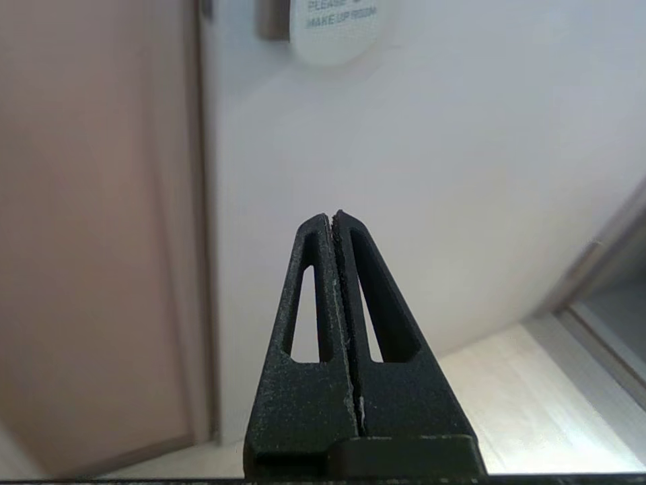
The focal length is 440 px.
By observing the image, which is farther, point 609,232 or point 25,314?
point 609,232

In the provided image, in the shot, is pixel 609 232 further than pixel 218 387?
Yes

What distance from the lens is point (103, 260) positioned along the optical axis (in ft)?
1.671

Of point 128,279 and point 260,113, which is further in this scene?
point 128,279

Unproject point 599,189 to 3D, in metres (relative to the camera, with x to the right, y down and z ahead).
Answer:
(0.524, -0.101, 0.877)

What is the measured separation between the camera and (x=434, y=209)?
65.1 centimetres

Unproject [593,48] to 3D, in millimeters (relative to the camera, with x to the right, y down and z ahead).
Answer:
(332, -240, 571)

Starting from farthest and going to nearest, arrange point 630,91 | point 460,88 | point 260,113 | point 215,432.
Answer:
point 215,432, point 630,91, point 460,88, point 260,113

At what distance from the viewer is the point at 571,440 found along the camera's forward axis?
1.048m

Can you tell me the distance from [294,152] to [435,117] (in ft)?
0.585

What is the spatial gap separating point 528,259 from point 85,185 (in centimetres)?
85.8

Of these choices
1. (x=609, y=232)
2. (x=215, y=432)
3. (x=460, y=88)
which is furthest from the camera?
(x=609, y=232)

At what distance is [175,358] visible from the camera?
705 mm

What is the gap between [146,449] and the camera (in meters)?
0.861

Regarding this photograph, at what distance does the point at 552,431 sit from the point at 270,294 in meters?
0.844

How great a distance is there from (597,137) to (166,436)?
3.147 ft

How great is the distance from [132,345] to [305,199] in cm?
35.6

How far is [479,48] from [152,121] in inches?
13.68

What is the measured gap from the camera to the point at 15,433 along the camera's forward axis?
658 mm

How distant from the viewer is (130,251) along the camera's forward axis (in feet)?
1.698

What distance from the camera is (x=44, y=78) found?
356 mm

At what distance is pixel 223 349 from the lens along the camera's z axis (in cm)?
64.0

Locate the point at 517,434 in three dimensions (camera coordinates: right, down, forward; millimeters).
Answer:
(445, 442, 1041)
